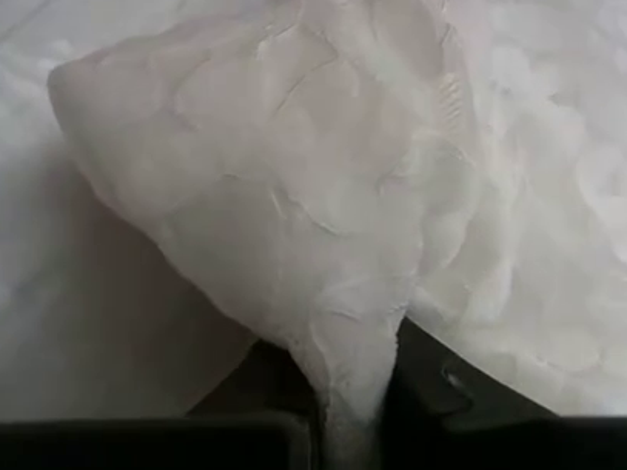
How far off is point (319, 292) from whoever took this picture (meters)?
0.085
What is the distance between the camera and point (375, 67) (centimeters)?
10.2
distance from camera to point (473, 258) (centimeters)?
11.9
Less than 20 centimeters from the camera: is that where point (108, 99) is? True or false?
True
